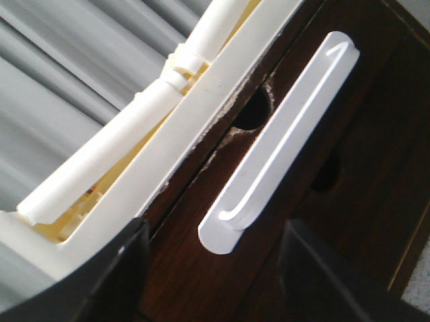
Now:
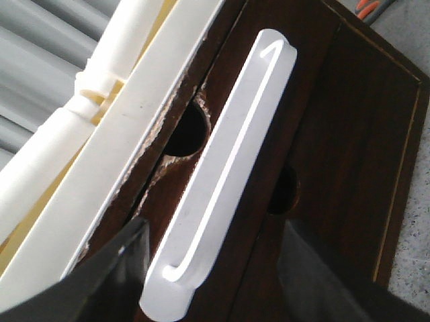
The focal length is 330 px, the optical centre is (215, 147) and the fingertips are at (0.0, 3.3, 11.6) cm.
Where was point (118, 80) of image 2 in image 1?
[205, 62]
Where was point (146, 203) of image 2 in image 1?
[213, 161]
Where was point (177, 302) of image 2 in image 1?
[227, 239]
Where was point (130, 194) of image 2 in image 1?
[202, 152]
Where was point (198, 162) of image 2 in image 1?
[258, 136]
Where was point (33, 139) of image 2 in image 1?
[136, 100]
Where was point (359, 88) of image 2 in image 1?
[415, 94]
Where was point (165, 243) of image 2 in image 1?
[224, 194]
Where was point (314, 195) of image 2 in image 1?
[355, 182]
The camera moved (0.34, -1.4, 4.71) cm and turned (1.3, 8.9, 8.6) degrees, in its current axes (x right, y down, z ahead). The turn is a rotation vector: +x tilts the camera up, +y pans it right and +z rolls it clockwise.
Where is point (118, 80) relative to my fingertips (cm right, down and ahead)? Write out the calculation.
Match in image 1: (205, 62)
Lens distortion: small
Corrected for the turn = (205, 62) rotated by (-1.3, -8.9, -8.6) degrees = (141, 75)
Parallax in x = 141 - 118 = 23 px
Pixels from centre = 141 - 215 = -74 px
Depth = (focal length * move right - pixels from centre * move ahead) / parallax = (330 * 0.34 - (-74) * 4.71) / 23 = (112.2 - (-348.54)) / 23 = 460.74 / 23 = 20.0 cm
Right of the camera = (x - centre x) * depth / focal length = (118 - 215) * 20.0 / 330 = -5.9 cm
Down from the camera = (y - centre y) * depth / focal length = (80 - 147) * 20.0 / 330 = -4.1 cm
Offset = (right, down, depth) - fingertips = (-5.9, -4.1, 20.0) - (0.0, 3.3, 11.6) = (-5.9, -7.4, 8.4) cm
Between the fingers? no
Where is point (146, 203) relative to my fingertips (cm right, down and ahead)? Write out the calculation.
Match in image 1: (213, 161)
Lens distortion: small
Corrected for the turn = (213, 161) rotated by (-1.3, -8.9, -8.6) degrees = (164, 173)
Parallax in y = 173 - 203 = -30 px
Pixels from centre = 173 - 147 = 26 px
Depth = (focal length * move down - pixels from centre * move ahead) / parallax = (330 * (-1.4) - 26 * 4.71) / (-30) = (-462 - 122.46) / (-30) = -584.46 / (-30) = 19.5 cm
Right of the camera = (x - centre x) * depth / focal length = (146 - 215) * 19.5 / 330 = -4.1 cm
Down from the camera = (y - centre y) * depth / focal length = (203 - 147) * 19.5 / 330 = 3.3 cm
Offset = (right, down, depth) - fingertips = (-4.1, 3.3, 19.5) - (0.0, 3.3, 11.6) = (-4.1, 0.0, 7.9) cm
Between the fingers? no
